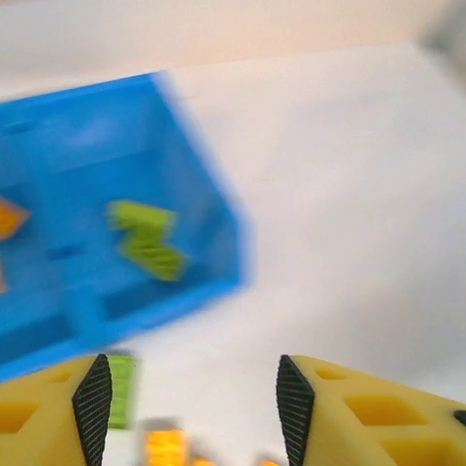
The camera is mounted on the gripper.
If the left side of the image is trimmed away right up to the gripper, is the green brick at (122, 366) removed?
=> yes
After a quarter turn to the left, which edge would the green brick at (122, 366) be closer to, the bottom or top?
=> bottom
